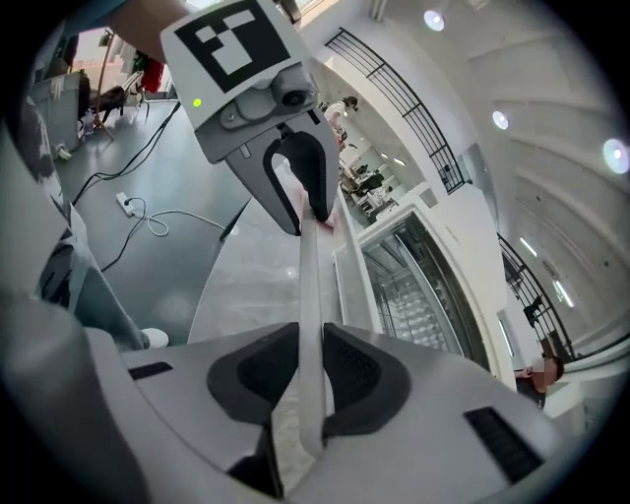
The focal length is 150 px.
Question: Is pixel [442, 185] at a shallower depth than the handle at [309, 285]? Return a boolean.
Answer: false

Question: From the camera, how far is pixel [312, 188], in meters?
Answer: The depth is 0.159 m.

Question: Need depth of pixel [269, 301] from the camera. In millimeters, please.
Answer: It's roughly 231 mm from the lens.

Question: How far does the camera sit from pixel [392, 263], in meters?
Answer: 0.418 m, roughly.

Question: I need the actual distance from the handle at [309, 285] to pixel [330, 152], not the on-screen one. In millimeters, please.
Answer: Estimated: 128 mm.

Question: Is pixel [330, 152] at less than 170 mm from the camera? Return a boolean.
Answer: true

